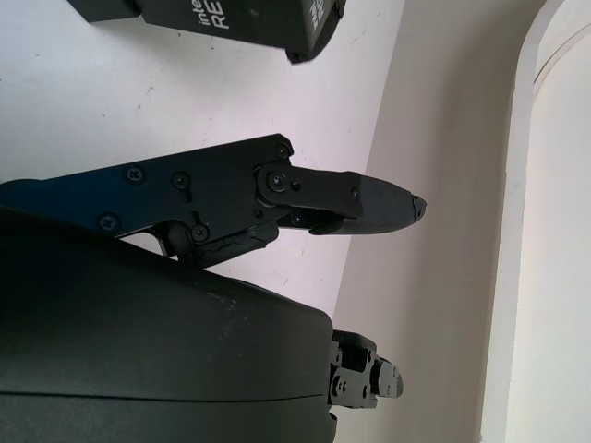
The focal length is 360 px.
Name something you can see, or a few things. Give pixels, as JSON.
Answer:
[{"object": "box", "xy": [231, 19]}]

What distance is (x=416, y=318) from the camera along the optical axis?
64.6cm

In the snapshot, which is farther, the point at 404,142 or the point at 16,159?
the point at 404,142

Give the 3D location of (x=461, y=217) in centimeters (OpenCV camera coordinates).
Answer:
(28.9, -0.9, 66.4)

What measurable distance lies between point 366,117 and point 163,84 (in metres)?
0.359

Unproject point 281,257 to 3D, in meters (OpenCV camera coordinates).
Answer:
(-0.023, 0.036, 0.379)

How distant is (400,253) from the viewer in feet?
2.228

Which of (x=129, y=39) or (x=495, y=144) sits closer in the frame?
(x=129, y=39)

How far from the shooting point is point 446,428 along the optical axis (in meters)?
0.586

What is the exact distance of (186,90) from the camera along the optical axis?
24.4 cm

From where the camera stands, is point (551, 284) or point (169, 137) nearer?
point (169, 137)

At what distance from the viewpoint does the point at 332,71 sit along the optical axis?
42.3 cm

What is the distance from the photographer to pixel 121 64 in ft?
0.664

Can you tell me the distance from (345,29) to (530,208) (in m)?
0.463

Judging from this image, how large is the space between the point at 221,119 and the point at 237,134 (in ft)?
0.070

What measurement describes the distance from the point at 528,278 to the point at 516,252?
0.153 metres

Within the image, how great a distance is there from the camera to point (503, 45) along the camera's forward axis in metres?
0.719

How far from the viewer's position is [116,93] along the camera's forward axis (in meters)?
0.203
